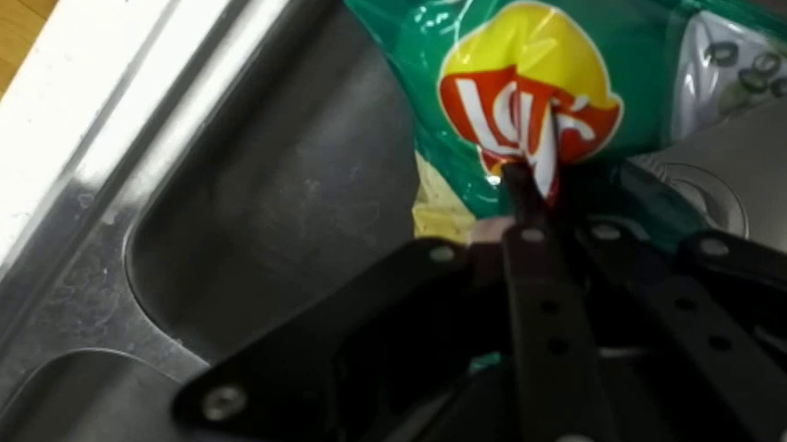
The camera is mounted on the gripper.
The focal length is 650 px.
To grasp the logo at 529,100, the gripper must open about 35 mm.
